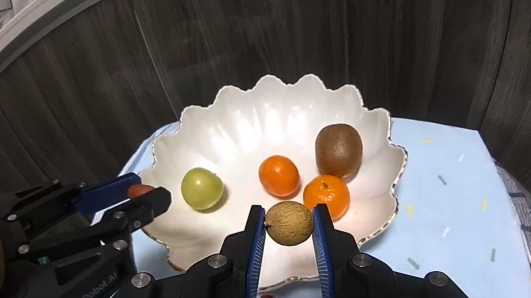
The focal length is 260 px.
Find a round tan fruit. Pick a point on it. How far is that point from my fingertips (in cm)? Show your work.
Where the fingertips would meet: at (290, 215), depth: about 12.9 cm
Round tan fruit: at (288, 223), depth: about 10.6 cm
Forward = object depth - fingertip depth = 10.6 - 12.9 = -2.3 cm
Right of the fingertips: about -0.1 cm
Down from the fingertips: about -0.3 cm
Total distance = sqrt(forward^2 + right^2 + down^2) = sqrt((-2.3)^2 + (-0.1)^2 + (-0.3)^2) = 2.3 cm
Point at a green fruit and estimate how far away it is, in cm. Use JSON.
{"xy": [202, 188], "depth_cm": 25.8}
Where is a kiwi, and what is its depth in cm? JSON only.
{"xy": [339, 151], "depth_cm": 26.0}
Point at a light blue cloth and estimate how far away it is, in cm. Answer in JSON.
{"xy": [450, 199], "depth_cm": 24.7}
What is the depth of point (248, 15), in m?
0.459
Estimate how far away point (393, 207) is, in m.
0.187
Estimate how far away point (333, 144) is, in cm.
26.3
